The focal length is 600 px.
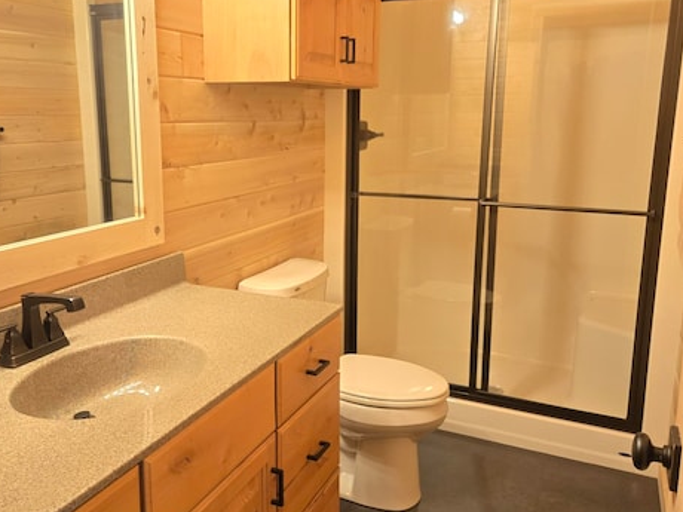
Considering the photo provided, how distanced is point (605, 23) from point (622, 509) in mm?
1958

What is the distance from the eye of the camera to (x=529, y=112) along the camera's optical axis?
2814 mm

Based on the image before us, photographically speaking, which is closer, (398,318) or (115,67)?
(115,67)

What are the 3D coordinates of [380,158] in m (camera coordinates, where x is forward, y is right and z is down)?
(2.94, 0.19, -0.48)

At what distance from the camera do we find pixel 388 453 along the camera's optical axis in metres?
2.26

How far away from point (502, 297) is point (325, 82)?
5.39ft

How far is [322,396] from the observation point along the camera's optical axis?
1.71 metres

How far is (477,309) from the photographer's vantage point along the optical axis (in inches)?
113

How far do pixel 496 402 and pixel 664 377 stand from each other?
0.69m

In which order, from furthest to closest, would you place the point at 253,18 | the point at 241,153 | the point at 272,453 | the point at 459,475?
the point at 459,475, the point at 241,153, the point at 253,18, the point at 272,453

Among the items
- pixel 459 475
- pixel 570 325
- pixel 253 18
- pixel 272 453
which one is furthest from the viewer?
pixel 570 325

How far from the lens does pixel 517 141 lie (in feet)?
9.21

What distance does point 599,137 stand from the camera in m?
2.74

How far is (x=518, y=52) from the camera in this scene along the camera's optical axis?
9.01 feet

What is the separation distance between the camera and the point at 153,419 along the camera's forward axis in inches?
43.4

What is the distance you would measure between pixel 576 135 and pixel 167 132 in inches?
75.8

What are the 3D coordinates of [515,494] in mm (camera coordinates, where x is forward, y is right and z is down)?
(2389, 659, 903)

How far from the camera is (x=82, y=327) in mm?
1526

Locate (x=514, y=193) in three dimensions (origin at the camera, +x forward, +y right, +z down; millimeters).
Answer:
(2813, 795, -291)

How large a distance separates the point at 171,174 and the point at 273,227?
0.66 meters

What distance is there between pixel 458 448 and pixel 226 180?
5.10ft

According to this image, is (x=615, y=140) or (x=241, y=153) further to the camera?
(x=615, y=140)

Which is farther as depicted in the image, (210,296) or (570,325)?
(570,325)
